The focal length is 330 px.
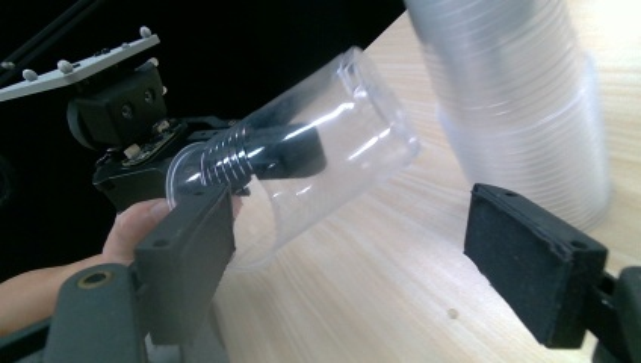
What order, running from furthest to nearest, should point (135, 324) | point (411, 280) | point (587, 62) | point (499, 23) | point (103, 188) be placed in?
point (411, 280), point (103, 188), point (587, 62), point (499, 23), point (135, 324)

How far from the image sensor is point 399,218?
0.275 meters

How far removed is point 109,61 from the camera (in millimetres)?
183

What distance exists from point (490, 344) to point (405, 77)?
337 mm

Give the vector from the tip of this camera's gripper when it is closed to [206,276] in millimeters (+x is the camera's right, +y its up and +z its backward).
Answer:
(-35, -16, 36)

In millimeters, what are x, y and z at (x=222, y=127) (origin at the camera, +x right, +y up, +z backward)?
(-61, 34, -207)

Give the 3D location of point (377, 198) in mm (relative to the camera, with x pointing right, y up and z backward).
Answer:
(53, -17, -307)

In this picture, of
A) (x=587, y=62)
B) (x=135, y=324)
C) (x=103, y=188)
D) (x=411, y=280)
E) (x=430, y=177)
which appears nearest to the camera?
(x=135, y=324)

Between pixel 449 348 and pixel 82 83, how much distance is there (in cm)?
25.0

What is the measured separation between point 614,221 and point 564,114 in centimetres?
8.5

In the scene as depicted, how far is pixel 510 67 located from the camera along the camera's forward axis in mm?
133

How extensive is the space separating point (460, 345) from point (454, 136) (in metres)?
0.118

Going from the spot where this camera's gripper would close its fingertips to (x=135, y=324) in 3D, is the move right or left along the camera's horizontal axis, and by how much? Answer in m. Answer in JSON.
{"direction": "left", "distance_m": 0.038}

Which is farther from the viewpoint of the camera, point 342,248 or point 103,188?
point 342,248

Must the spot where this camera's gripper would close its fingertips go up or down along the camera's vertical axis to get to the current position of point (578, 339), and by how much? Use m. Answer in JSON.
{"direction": "down", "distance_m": 0.027}

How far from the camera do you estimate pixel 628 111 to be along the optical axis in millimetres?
221

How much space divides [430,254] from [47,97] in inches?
9.98

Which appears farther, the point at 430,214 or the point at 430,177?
the point at 430,177

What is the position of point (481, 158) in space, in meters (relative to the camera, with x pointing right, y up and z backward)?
(0.084, 0.012, -0.170)

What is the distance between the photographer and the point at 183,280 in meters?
0.067

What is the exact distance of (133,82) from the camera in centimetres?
19.3

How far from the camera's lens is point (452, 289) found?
210 mm

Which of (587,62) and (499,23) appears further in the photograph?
(587,62)

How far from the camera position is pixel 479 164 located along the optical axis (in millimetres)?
175

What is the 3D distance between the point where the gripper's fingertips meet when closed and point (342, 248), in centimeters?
18.7

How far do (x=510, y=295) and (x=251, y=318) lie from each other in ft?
0.862

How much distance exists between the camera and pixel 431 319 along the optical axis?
205 mm
